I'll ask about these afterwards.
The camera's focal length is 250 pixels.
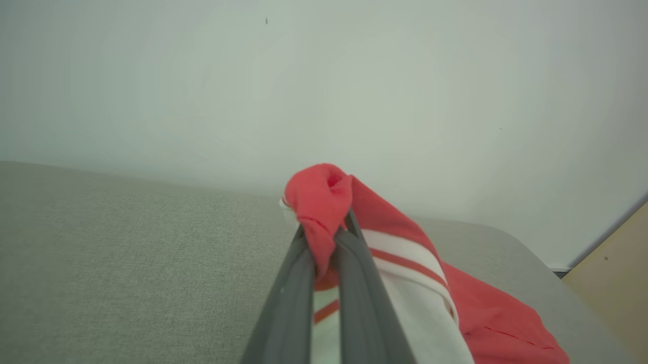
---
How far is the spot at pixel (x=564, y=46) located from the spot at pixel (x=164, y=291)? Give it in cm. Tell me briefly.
Best guess: 81.3 cm.
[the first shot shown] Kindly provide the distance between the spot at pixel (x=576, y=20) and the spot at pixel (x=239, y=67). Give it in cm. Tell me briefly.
Estimated: 66.7 cm.
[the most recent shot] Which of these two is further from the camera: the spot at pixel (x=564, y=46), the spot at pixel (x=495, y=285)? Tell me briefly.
My answer is the spot at pixel (x=564, y=46).
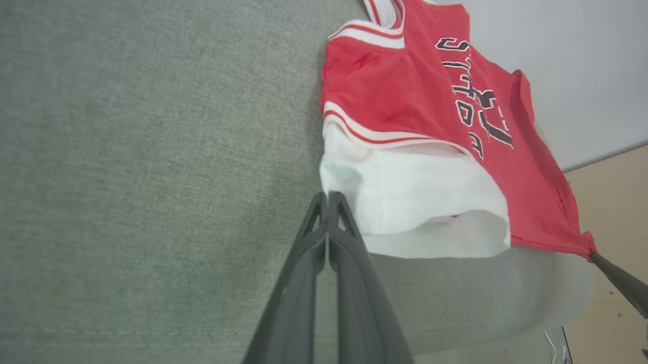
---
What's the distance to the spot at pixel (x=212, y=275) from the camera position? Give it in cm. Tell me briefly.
The spot at pixel (x=212, y=275) sits about 11.4 cm away.
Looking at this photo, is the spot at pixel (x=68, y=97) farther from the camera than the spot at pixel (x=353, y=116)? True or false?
False.
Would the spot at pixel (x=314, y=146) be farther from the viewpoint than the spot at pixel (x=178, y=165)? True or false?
True.
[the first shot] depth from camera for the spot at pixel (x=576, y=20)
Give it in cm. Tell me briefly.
45.2 cm or so.
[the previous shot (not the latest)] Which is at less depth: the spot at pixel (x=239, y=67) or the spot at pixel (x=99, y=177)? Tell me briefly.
The closer one is the spot at pixel (x=99, y=177).
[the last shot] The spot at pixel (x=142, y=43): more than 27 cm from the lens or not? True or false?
False.
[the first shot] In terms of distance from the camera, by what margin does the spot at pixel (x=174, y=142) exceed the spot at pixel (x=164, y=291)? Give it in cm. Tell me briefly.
25.2 cm behind.
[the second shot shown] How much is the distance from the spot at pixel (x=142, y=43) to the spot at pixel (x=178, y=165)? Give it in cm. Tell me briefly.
Just about 6.6 cm.
